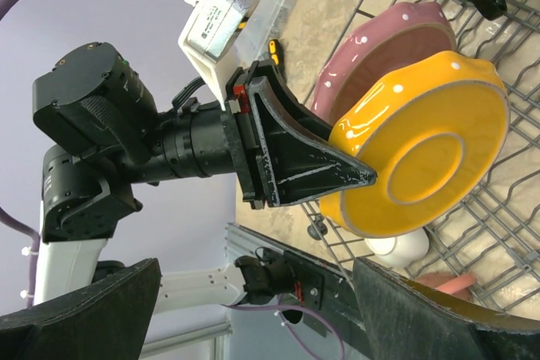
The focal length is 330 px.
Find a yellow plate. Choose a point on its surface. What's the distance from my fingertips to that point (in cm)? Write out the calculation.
Where the fingertips would meet: at (253, 262), depth ≈ 14.6 cm
Yellow plate: at (423, 129), depth ≈ 26.4 cm
Forward = object depth - fingertip depth = 26.4 - 14.6 = 11.8 cm
Right of the fingertips ≈ 13.4 cm
Down from the fingertips ≈ -7.6 cm
Distance = √(forward² + right² + down²) = √(11.8² + 13.4² + (-7.6)²) = 19.4 cm
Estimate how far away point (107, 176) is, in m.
0.27
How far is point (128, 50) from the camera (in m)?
0.76
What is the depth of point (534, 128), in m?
0.35
